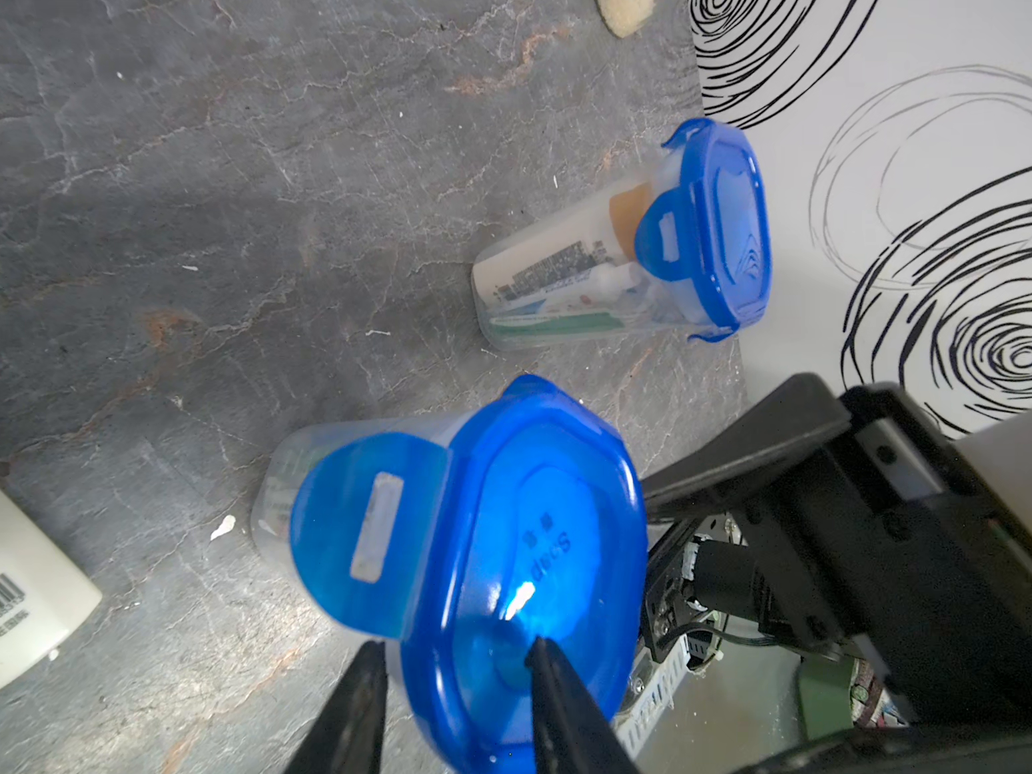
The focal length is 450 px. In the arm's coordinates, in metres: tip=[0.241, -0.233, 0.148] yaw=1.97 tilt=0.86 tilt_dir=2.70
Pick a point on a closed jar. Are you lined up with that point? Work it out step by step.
Closed jar: at (720, 224)
Going straight down, the gripper lands at: (456, 654)
Gap right in the image ≈ 0.134 m
Gap up in the image ≈ 0.122 m
Image right, in the arm's axes = (cos(yaw), sin(yaw)) = (cos(1.97), sin(1.97)) = (-0.389, 0.921)
Image up, in the arm's axes = (-sin(yaw), cos(yaw)) = (-0.921, -0.389)
Move = gap right * image right + gap up * image up = 0.134 * (-0.389, 0.921) + 0.122 * (-0.921, -0.389) = (-0.164, 0.076) m
Goal = tip + move = (0.241, -0.233) + (-0.164, 0.076) = (0.077, -0.157) m
Length of the move = sqrt((-0.164)^2 + 0.076^2) = 0.181 m
Lined up (within 0.02 m)? 0.181 >= 0.02, so no
